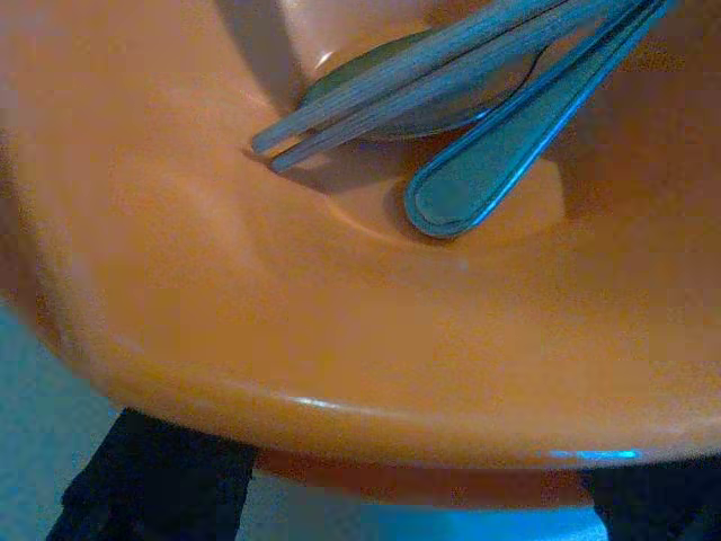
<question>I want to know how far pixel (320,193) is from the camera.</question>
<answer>119mm</answer>
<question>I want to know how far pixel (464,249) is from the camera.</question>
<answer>111mm</answer>
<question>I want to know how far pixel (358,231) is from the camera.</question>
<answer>114mm</answer>
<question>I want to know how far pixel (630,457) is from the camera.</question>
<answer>63mm</answer>
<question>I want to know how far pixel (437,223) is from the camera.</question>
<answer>115mm</answer>
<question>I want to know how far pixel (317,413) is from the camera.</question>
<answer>69mm</answer>
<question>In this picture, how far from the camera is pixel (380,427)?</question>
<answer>68mm</answer>
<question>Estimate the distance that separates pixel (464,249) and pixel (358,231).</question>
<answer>26mm</answer>
